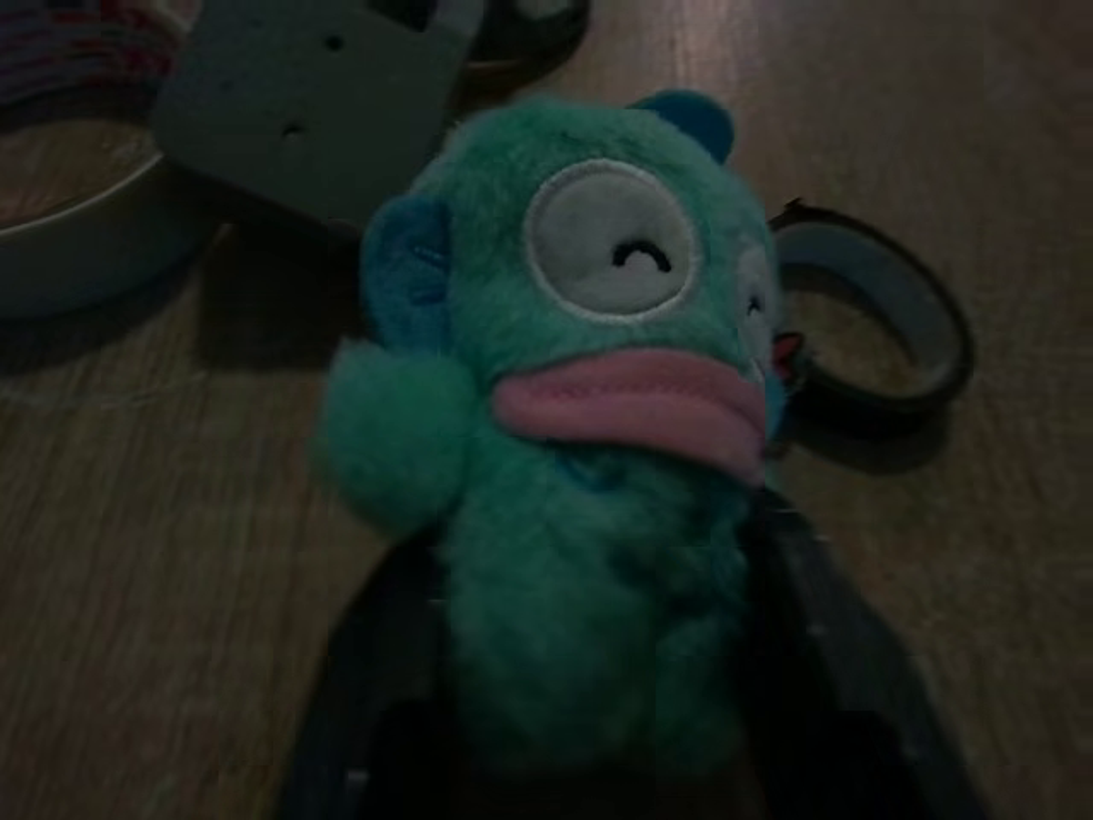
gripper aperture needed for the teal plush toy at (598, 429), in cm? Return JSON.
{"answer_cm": 5.4}
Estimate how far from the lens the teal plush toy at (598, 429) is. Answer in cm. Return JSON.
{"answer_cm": 7.6}
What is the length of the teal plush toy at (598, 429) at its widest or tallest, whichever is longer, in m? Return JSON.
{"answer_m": 0.084}
